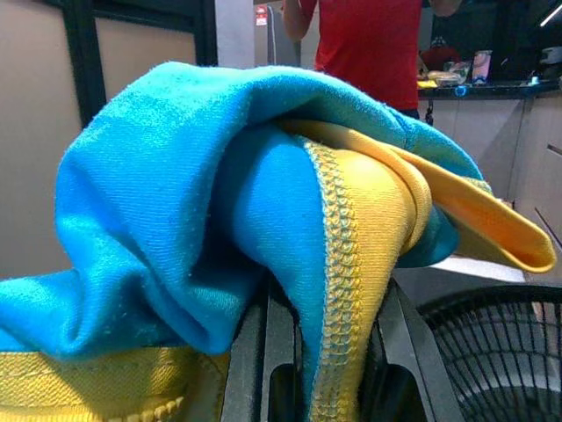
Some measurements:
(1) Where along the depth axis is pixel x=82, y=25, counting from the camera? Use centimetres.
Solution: 75.3
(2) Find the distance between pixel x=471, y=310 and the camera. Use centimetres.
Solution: 28.9
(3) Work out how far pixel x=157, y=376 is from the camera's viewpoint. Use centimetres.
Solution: 8.9
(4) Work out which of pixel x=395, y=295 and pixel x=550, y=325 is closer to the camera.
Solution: pixel x=395, y=295
